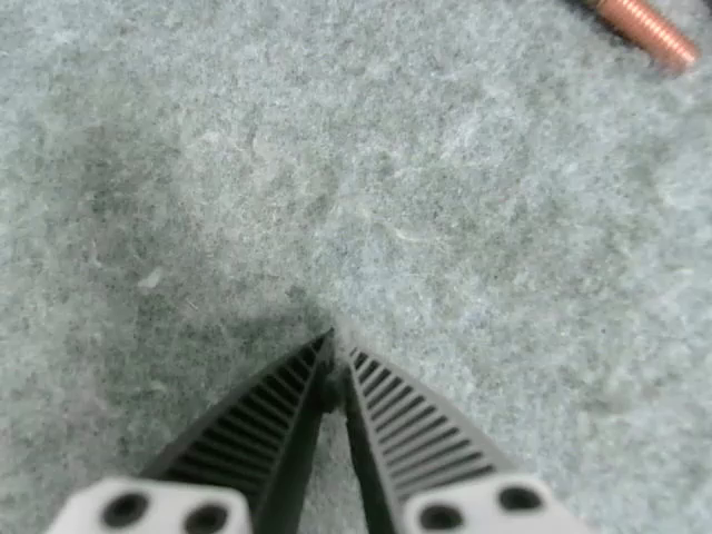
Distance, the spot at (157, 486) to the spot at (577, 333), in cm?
10
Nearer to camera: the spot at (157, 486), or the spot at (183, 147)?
spot at (157, 486)
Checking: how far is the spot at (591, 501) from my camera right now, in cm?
12
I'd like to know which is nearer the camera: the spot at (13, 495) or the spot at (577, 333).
spot at (577, 333)
